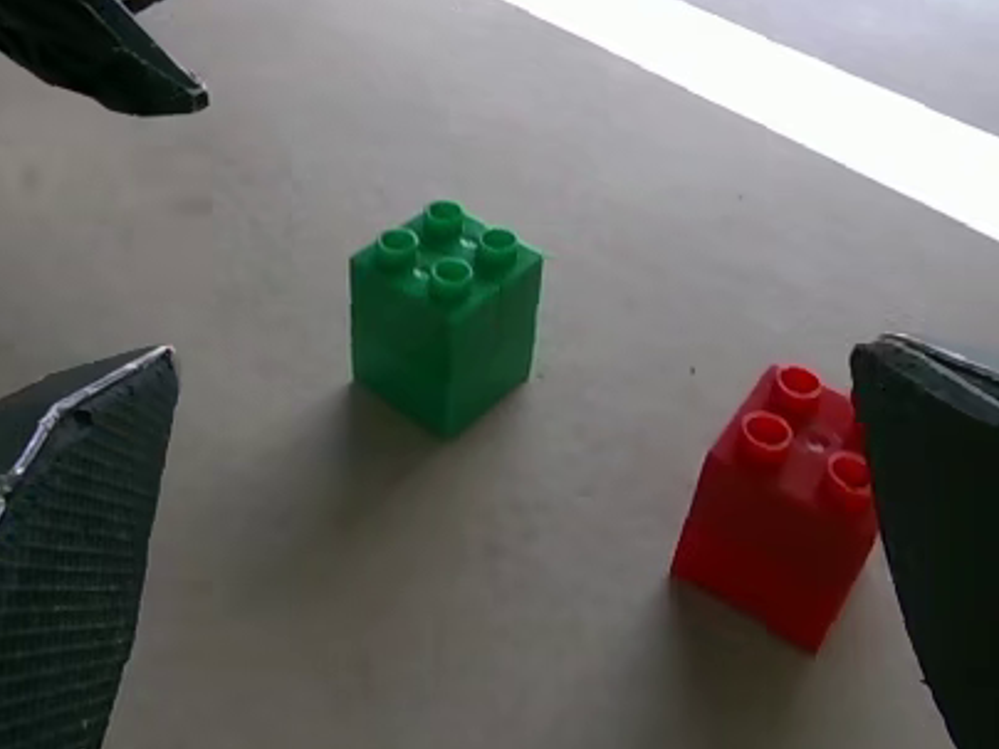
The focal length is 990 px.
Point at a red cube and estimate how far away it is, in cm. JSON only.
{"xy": [782, 525], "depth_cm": 17.5}
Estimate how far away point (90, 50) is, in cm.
21.0
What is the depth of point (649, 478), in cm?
21.8
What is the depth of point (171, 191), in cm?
29.4
